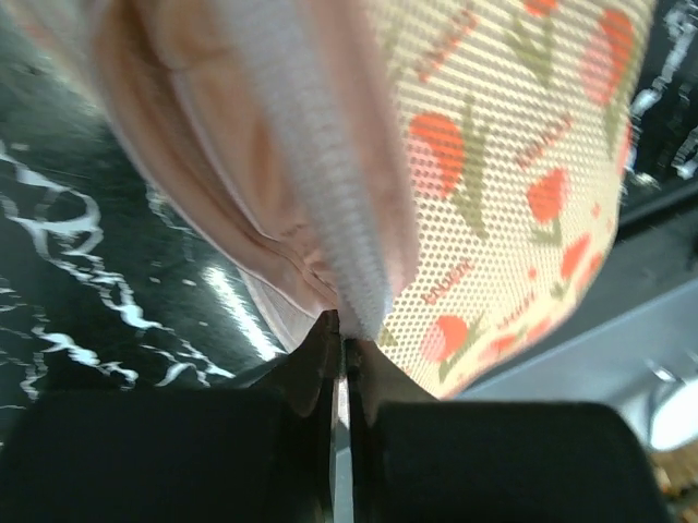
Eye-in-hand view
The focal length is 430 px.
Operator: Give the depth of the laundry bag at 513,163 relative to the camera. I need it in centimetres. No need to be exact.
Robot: Roughly 14cm
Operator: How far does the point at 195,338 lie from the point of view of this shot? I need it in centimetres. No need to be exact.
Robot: Roughly 22cm
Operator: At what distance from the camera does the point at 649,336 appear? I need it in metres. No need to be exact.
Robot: Roughly 0.48m
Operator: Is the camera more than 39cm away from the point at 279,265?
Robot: No
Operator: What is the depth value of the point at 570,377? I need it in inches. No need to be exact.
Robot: Roughly 19in
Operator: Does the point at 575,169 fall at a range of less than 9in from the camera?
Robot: Yes
